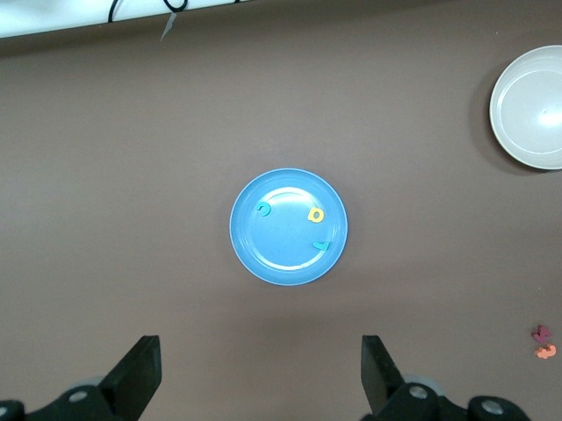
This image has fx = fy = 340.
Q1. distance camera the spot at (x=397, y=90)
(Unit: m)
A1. Around 0.578 m.

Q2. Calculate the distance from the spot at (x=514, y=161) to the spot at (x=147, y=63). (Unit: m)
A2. Around 0.660 m.

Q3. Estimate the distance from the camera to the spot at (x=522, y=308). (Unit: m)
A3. Around 0.574 m.

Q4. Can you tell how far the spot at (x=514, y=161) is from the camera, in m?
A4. Around 0.571 m.

